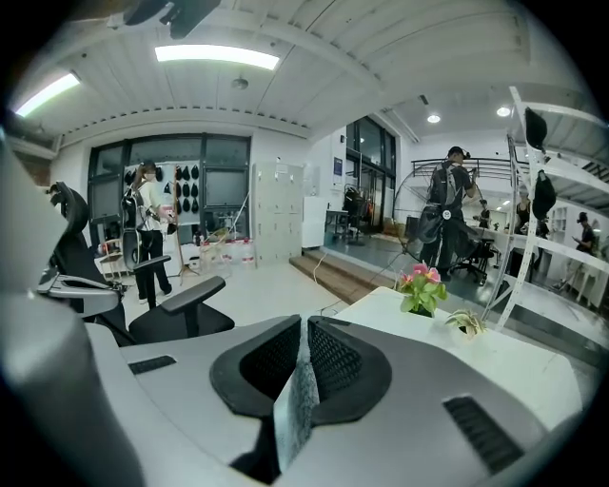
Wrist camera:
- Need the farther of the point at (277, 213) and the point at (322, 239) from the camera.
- The point at (322, 239) is deeper.
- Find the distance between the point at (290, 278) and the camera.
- About 214 centimetres from the camera.
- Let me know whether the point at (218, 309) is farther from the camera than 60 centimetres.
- Yep.
